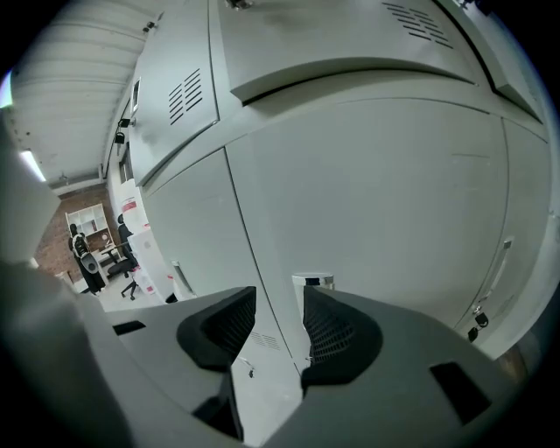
**Question:** Please identify which of the spot at 241,114 and the spot at 191,135 is nearest the camera. Reply in plain English.
**Answer:** The spot at 241,114, it seems.

**Question:** How far away does the spot at 273,184 sit from the point where this was shot? A rough figure will do. Reply in plain English.
**Answer:** The spot at 273,184 sits about 11 cm away.

**Question:** How far is the spot at 183,152 from the spot at 241,114? A rough figure will do. Reply in plain English.
**Answer:** About 10 cm, straight-line.

